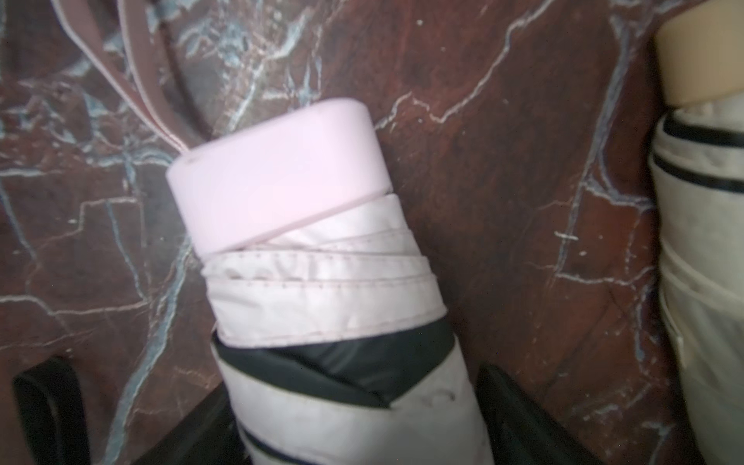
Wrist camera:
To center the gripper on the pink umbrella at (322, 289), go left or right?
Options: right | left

left

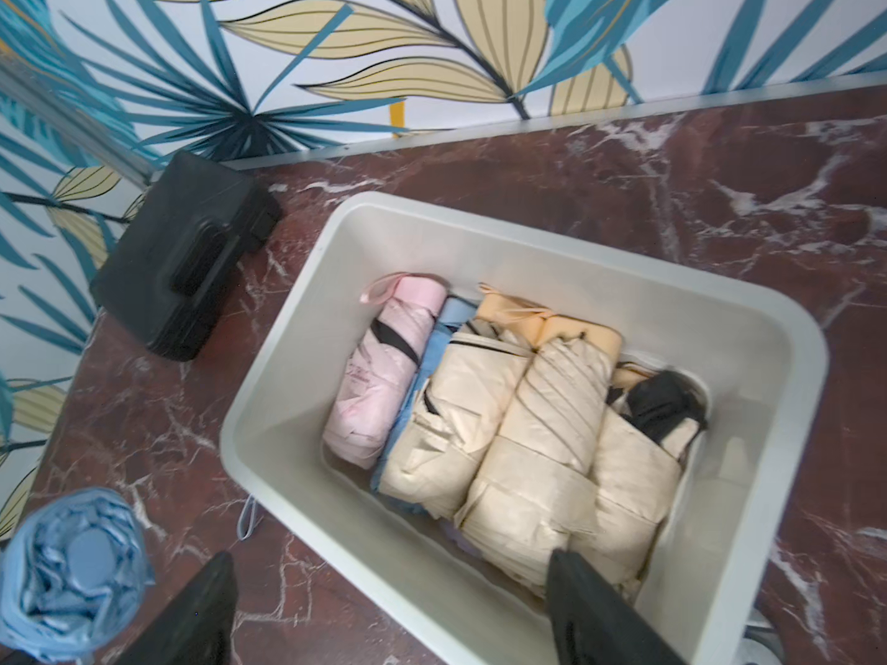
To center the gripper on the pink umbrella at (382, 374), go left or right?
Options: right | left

left

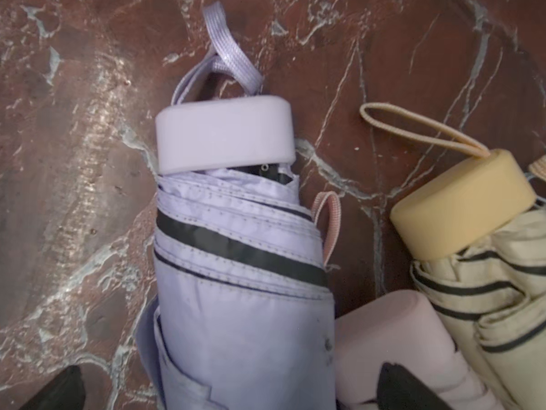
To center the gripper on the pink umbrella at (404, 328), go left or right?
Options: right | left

right

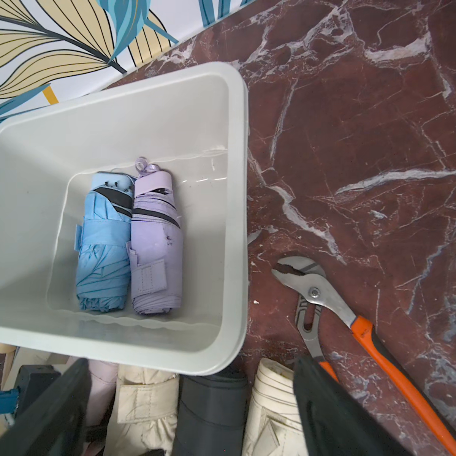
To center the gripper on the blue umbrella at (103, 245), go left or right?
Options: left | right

left

